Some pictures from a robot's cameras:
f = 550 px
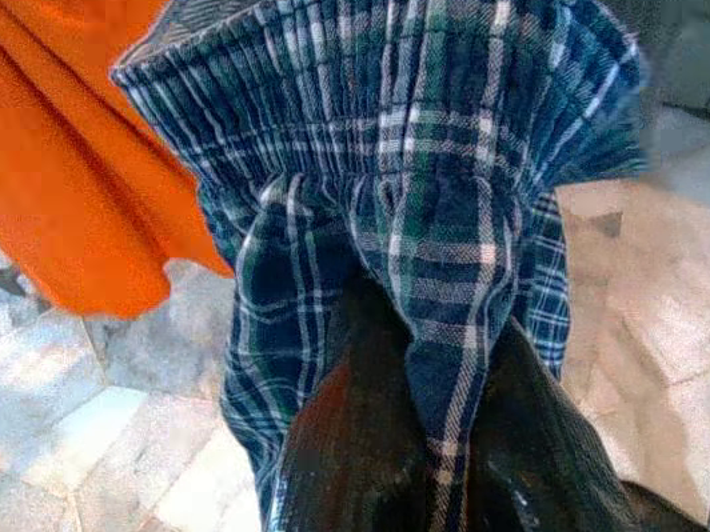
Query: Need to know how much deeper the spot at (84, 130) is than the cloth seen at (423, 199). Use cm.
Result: It's 48.1 cm farther away.
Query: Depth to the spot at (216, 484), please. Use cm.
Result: 75.4 cm from the camera.
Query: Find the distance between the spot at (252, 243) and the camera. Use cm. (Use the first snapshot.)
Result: Around 11.0 cm.
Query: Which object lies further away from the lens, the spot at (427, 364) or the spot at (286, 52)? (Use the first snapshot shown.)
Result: That would be the spot at (286, 52).
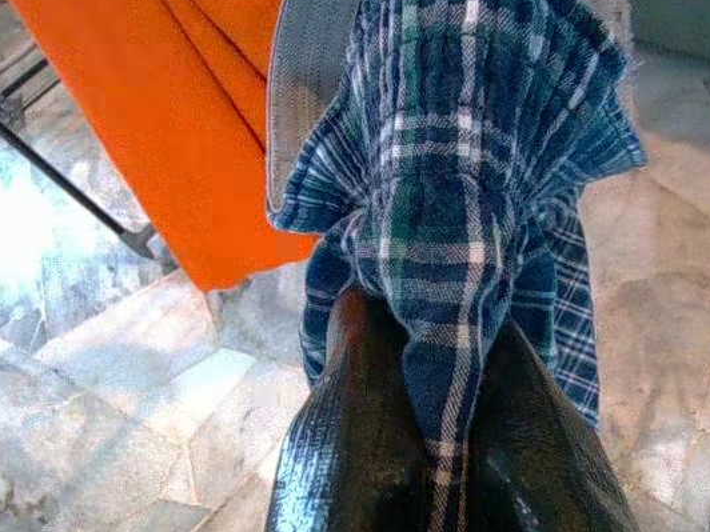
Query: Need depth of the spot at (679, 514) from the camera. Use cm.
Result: I'd estimate 60.3 cm.
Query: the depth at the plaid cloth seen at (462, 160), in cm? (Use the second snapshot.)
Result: The plaid cloth seen at (462, 160) sits about 6.9 cm away.
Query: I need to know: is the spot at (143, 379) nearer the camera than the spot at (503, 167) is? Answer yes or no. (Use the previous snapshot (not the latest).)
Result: no
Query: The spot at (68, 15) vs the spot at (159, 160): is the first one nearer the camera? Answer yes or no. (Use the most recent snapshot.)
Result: yes
